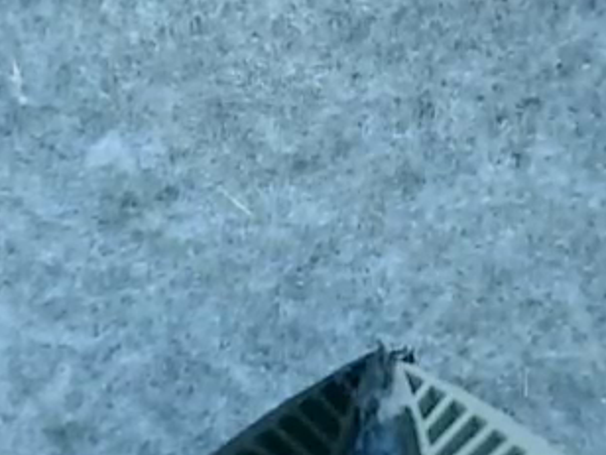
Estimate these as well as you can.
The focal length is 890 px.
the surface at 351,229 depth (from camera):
13.6 cm
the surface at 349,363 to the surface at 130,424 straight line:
3.6 cm
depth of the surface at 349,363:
13.5 cm
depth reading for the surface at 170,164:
14.4 cm
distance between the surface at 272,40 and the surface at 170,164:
2.5 cm
